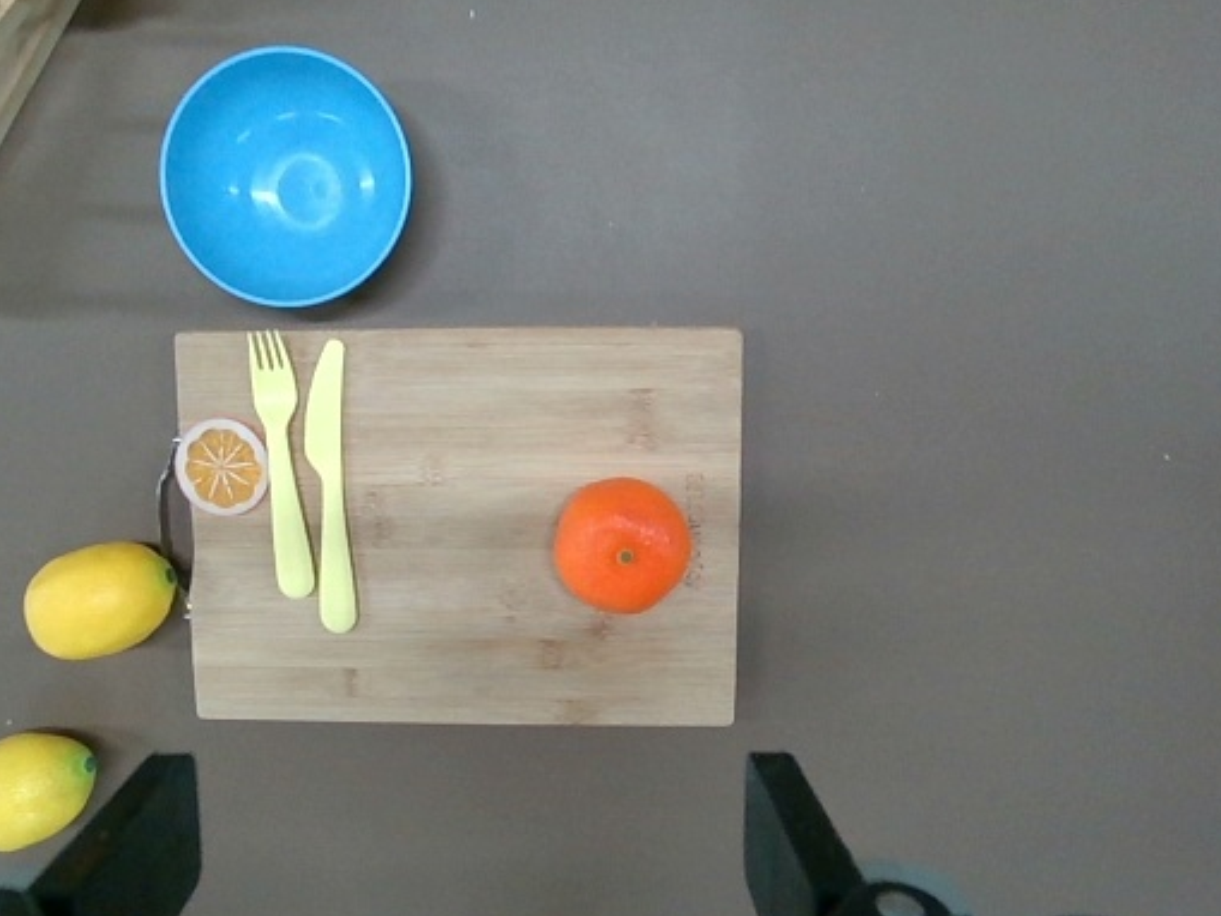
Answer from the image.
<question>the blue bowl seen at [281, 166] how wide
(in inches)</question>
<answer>around 5.2 inches</answer>
